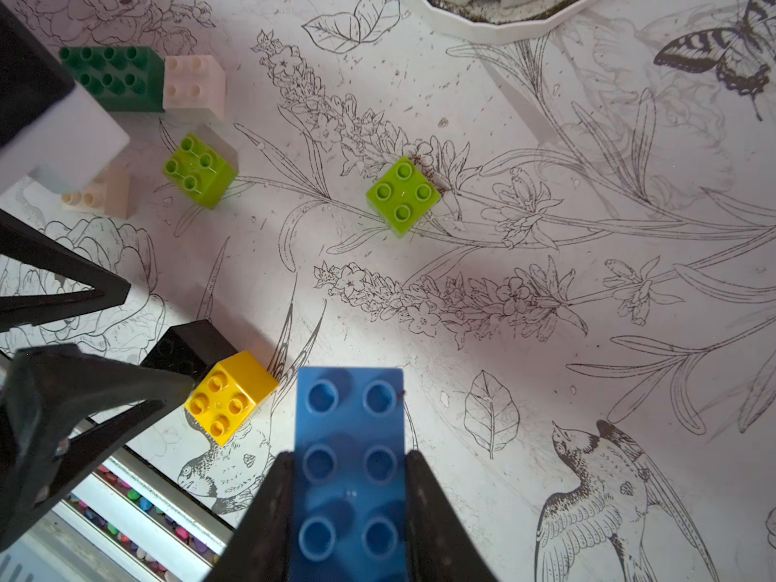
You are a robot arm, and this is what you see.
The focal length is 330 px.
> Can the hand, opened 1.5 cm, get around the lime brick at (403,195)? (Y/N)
N.
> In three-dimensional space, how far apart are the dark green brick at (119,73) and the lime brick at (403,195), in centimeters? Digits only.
20.0
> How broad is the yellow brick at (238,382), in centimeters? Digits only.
3.0
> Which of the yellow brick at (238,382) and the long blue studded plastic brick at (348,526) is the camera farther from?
yellow brick
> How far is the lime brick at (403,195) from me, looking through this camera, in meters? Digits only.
0.190
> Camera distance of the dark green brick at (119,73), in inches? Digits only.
8.4
